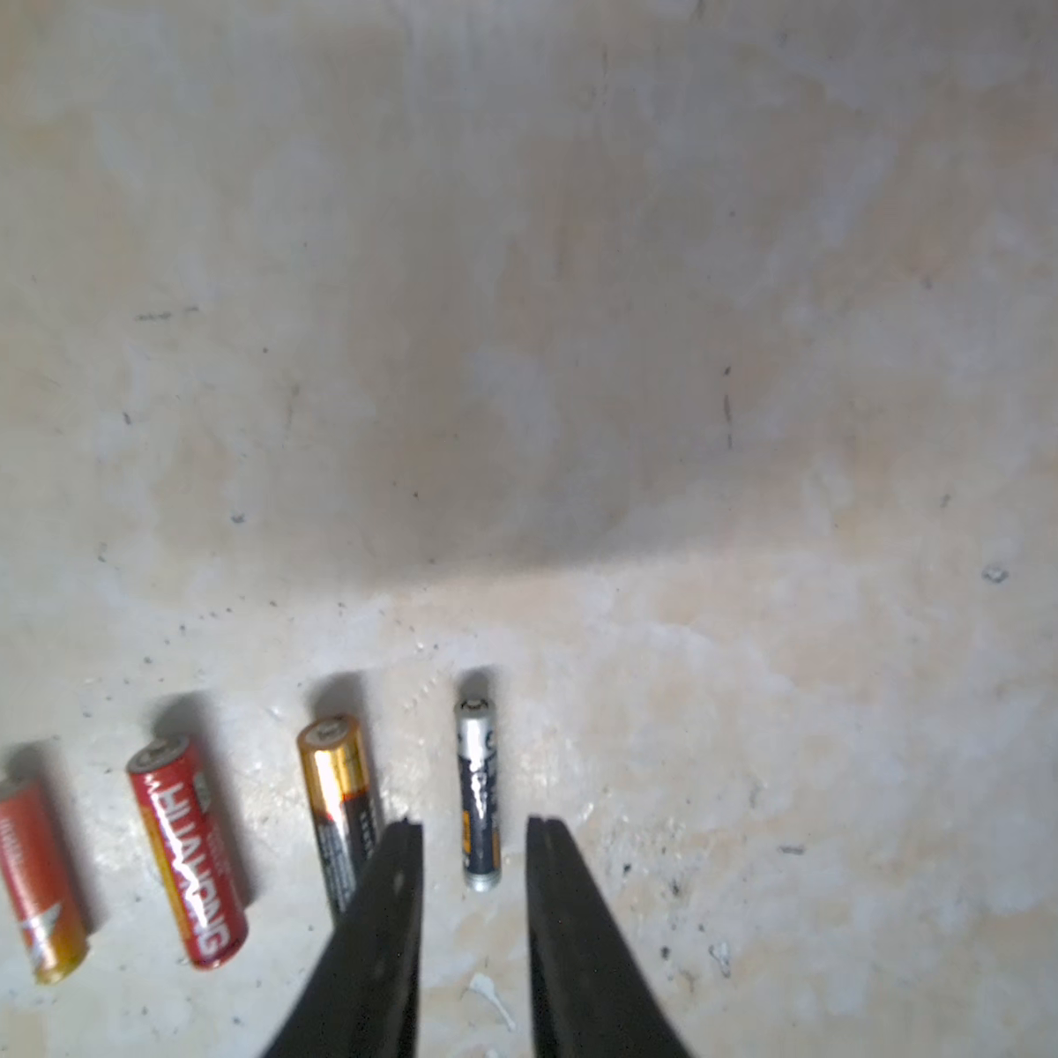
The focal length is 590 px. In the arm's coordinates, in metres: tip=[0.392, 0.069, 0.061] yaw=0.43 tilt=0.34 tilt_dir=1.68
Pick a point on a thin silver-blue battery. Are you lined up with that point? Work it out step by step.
Thin silver-blue battery: at (476, 797)
Spot straight below the gripper: (446, 724)
Error right in the image: about 0.006 m
Error up in the image: about -0.015 m
Image right, in the arm's axes = (cos(yaw), sin(yaw)) = (cos(0.43), sin(0.43)) = (0.909, 0.417)
Image up, in the arm's axes = (-sin(yaw), cos(yaw)) = (-0.417, 0.909)
Move = error right * image right + error up * image up = 0.006 * (0.909, 0.417) + (-0.015) * (-0.417, 0.909) = (0.012, -0.011) m
Target = tip + move = (0.392, 0.069) + (0.012, -0.011) = (0.404, 0.058) m
Length of the move = sqrt(0.012^2 + (-0.011)^2) = 0.016 m
Lined up (within 0.02 m)? 0.016 < 0.02, so yes
